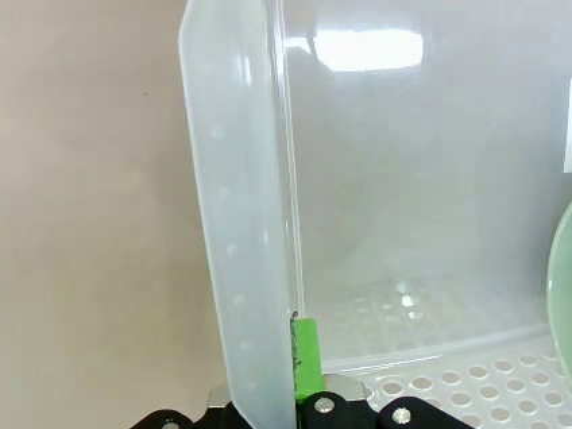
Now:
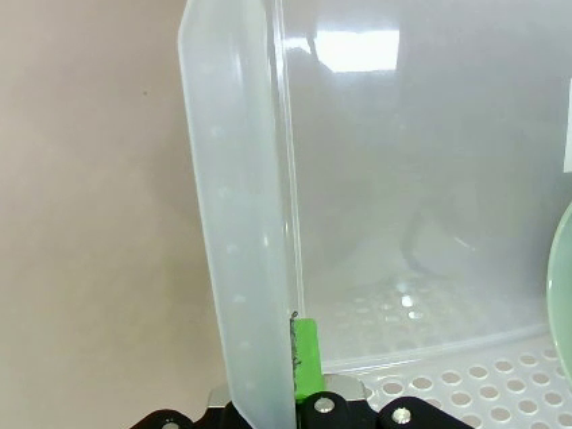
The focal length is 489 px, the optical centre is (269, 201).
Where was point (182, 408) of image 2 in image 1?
[182, 408]
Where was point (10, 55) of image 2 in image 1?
[10, 56]
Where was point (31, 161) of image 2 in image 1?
[31, 162]
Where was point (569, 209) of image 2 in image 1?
[571, 210]
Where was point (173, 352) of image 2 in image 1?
[174, 353]
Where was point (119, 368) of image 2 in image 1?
[120, 369]
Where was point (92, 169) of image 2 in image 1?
[92, 170]
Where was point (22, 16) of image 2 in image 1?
[22, 17]
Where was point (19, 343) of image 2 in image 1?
[20, 344]
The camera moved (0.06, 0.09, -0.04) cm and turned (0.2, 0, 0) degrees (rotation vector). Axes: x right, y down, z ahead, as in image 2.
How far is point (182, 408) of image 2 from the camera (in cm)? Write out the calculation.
Same point in image 1: (182, 408)
Lens distortion: too large to triangulate
Depth ≈ 22.0 cm
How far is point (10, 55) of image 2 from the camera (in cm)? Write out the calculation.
Same point in image 1: (10, 56)
Lens distortion: too large to triangulate
Depth ≈ 16.8 cm
